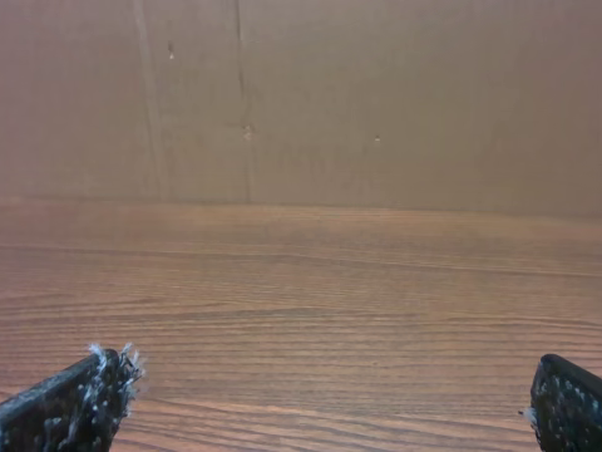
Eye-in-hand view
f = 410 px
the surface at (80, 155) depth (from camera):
0.670 metres
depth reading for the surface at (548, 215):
0.589 metres
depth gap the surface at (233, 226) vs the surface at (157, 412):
0.277 metres
